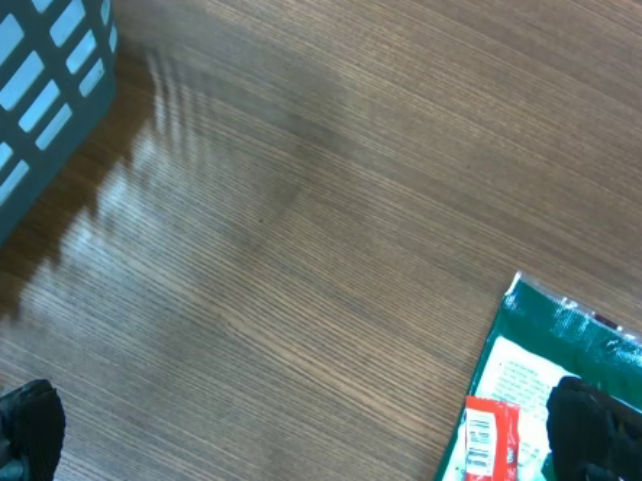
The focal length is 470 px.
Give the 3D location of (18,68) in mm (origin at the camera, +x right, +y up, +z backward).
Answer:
(-128, 73, -194)

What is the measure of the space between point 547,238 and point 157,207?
25.6 cm

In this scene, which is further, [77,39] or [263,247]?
[263,247]

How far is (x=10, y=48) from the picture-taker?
0.185m

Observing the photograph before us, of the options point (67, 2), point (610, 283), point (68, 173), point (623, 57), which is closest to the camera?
point (67, 2)

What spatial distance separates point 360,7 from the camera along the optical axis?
0.350m

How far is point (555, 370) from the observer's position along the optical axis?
0.292m

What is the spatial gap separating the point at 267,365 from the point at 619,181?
0.909ft

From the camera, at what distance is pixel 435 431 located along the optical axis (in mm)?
276

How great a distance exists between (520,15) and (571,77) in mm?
63

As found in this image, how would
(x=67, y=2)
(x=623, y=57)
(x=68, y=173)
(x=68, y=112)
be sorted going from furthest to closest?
(x=623, y=57)
(x=68, y=173)
(x=68, y=112)
(x=67, y=2)

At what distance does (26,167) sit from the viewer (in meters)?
0.240

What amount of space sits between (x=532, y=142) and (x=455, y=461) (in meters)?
0.220

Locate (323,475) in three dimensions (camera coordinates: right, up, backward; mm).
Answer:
(1, -132, -262)

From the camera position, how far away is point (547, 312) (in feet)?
0.990

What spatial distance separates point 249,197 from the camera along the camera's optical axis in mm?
300

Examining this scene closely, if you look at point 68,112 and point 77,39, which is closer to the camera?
point 77,39

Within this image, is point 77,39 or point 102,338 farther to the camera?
point 102,338

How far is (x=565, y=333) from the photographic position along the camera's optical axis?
0.979ft

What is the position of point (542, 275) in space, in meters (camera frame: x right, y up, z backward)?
(0.145, -0.023, -0.311)

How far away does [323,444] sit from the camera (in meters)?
0.267

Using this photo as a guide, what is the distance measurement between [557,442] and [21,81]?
23.4 cm

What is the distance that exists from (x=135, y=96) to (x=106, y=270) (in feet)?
0.388
